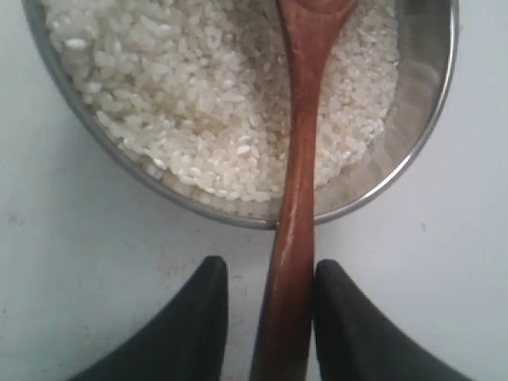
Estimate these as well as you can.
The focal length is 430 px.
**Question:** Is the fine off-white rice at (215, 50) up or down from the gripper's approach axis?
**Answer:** You'd move up.

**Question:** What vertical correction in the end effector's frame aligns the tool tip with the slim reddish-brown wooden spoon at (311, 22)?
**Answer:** It's 74mm up in the gripper's frame.

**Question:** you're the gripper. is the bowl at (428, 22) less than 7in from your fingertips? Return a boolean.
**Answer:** True

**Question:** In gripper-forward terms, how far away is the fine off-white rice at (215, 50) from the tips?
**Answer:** It's 42mm.

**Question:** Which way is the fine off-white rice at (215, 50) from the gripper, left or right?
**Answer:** The answer is left.

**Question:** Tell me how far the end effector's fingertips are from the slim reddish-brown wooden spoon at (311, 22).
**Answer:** roughly 78mm

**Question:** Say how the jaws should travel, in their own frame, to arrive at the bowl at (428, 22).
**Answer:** Go 57mm right, 74mm up and 68mm forward.

